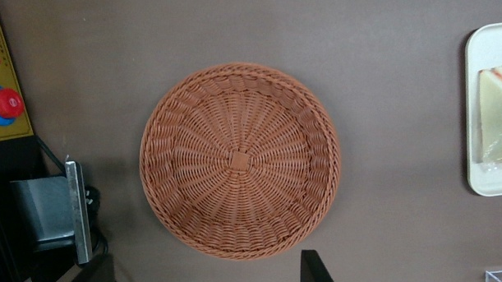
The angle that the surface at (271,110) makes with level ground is 5 deg.
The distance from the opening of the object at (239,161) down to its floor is 5 cm.
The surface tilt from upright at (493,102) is 90 deg.
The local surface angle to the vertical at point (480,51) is 90 deg.
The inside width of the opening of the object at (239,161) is 27 cm.
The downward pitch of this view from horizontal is 81 deg.
